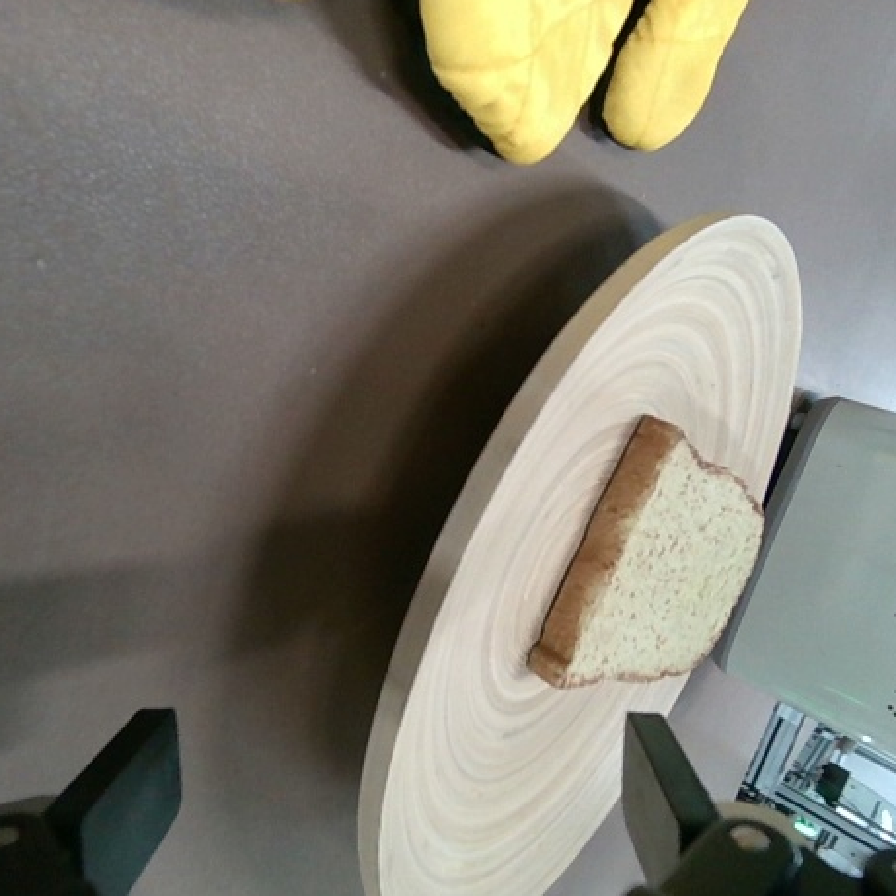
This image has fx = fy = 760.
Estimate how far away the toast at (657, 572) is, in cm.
33.0
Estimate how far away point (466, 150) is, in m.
0.193
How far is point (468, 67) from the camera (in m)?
0.154
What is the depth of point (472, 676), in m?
0.266
